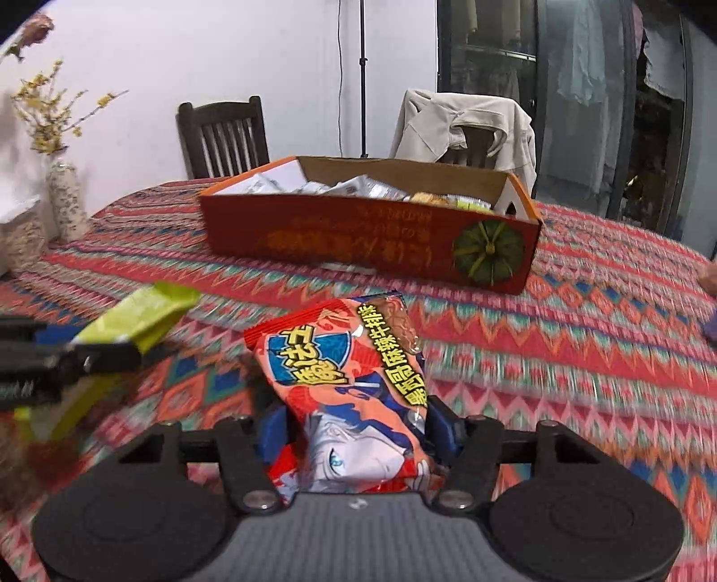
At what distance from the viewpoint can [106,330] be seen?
0.156 metres

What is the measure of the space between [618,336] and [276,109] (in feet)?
4.542

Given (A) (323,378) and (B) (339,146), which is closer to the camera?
(A) (323,378)

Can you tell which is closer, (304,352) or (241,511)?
(241,511)

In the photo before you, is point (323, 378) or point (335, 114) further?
point (335, 114)

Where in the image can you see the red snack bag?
(350,381)

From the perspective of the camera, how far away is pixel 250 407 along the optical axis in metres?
0.174

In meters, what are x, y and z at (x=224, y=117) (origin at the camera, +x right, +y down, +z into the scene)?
(-0.443, -0.680, 0.877)

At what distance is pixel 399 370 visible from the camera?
0.443 ft

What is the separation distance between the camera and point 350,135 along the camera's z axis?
62.90 inches

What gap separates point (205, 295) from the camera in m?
0.270

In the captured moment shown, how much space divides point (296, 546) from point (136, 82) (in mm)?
1018

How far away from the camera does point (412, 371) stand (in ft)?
0.443

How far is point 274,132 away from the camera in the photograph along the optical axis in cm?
116.9

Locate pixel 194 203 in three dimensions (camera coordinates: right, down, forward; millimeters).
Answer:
(-301, -220, 529)

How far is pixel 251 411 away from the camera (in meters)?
0.172

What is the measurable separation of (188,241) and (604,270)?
1.674 ft

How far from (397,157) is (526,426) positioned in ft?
3.845
